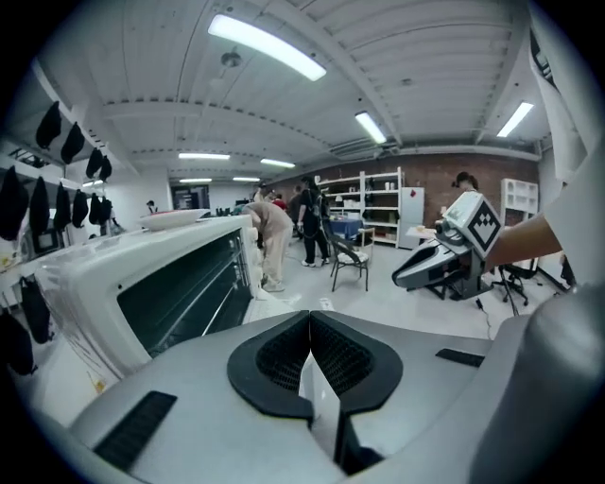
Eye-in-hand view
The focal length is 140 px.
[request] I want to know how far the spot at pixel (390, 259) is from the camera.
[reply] 265.2 cm
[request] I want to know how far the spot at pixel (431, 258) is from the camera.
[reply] 18.8 cm
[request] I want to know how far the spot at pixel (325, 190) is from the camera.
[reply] 468.2 cm
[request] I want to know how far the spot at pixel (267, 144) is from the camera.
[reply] 341.7 cm
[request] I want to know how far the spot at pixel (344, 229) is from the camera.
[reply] 251.6 cm
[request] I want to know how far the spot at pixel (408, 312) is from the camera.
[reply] 125.8 cm
